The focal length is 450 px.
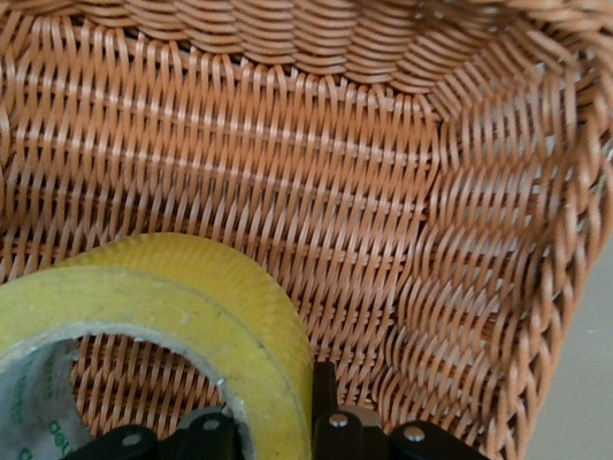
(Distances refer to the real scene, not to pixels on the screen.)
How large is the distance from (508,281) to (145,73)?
160 millimetres

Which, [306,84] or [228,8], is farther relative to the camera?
[306,84]

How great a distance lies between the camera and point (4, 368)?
0.355ft

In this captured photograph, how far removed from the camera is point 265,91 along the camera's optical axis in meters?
0.185

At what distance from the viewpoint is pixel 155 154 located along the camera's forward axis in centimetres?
18.5

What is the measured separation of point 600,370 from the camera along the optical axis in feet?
0.677

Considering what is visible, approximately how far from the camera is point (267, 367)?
0.109 m

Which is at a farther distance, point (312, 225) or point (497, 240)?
point (312, 225)

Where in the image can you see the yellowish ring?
(130, 329)

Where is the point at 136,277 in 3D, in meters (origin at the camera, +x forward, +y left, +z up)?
(0.103, 0.039, -0.011)

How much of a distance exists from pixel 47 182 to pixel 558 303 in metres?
0.196

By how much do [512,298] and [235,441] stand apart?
9.7cm

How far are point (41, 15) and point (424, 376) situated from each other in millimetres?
208

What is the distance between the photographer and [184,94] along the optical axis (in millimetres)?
182

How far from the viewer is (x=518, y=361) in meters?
0.136

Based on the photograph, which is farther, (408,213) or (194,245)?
(408,213)

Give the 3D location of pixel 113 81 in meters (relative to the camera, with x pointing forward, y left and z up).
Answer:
(0.181, 0.078, 0.061)

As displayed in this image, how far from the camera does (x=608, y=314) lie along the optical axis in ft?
0.662
